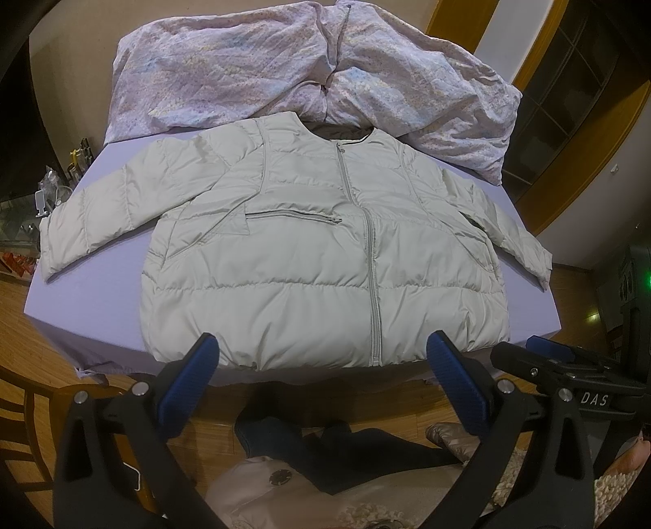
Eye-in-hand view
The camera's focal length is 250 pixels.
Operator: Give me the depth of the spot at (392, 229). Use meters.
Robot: 0.341 meters
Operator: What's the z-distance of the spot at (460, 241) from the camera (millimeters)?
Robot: 385 millimeters
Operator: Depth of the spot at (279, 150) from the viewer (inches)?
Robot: 17.2 inches
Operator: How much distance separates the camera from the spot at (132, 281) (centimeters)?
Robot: 27.6 centimeters
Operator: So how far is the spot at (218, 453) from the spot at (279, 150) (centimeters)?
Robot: 100.6 centimeters
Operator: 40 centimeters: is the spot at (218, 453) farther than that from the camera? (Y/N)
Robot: Y
